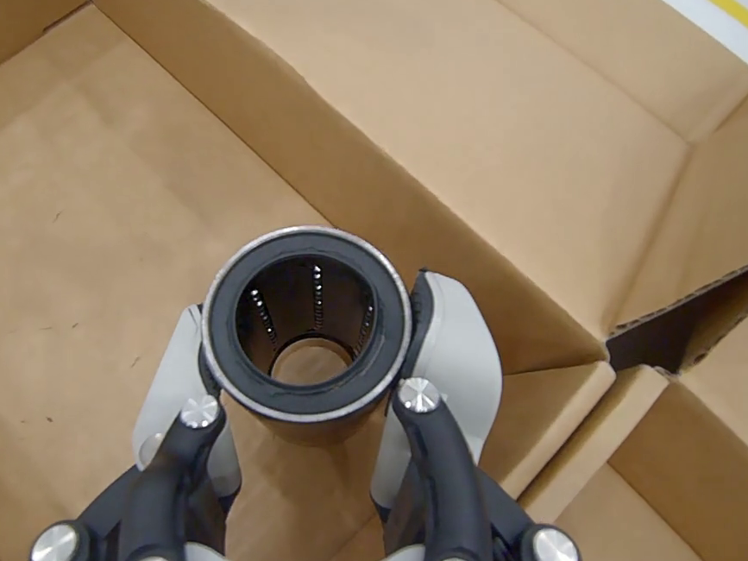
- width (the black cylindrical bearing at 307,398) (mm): 52
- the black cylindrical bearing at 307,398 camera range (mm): 97
